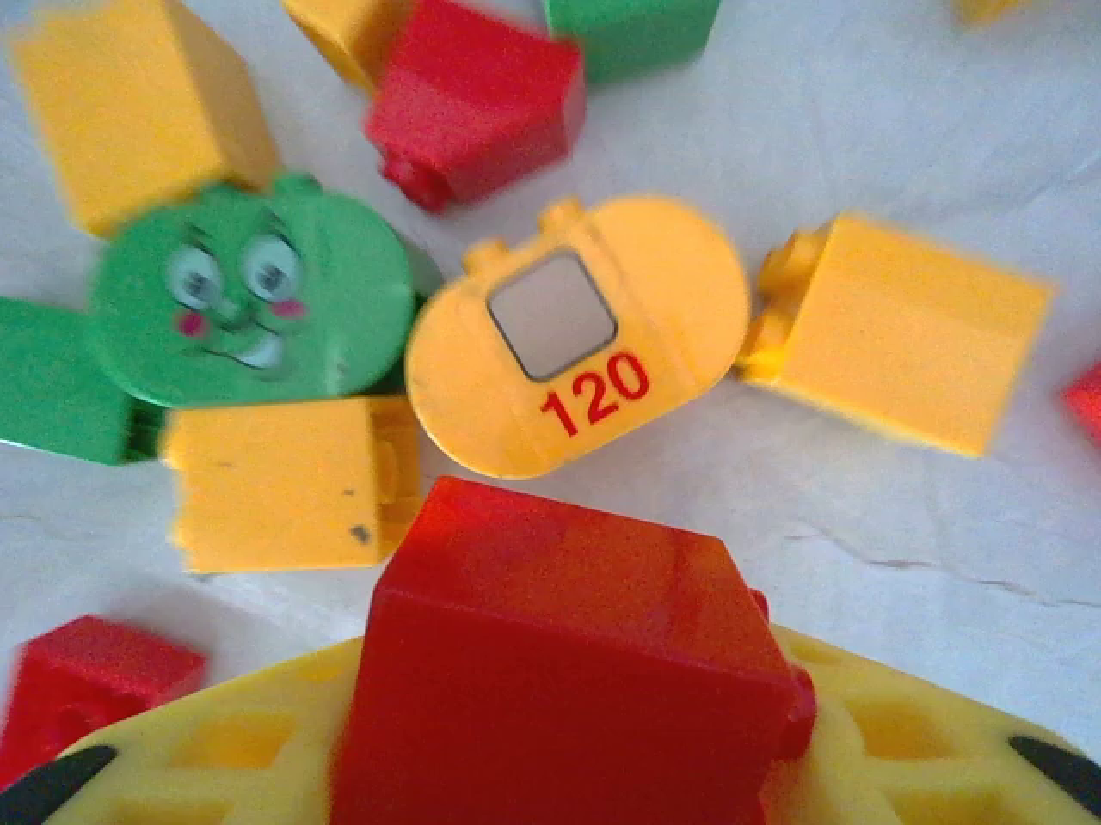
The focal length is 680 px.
Operator: If the red lego at (479, 102) were moved to the other side of the yellow-orange lego at (293, 485), which way would it travel in the picture, left or right?
Robot: left
Operator: For the yellow lego at (143, 102) to have a smaller x coordinate than the red lego at (479, 102), which way must the x-axis increase across the image: right or left?
Robot: right
Operator: Is the yellow lego at (143, 102) closer to the image's left edge than to its right edge?
Robot: yes
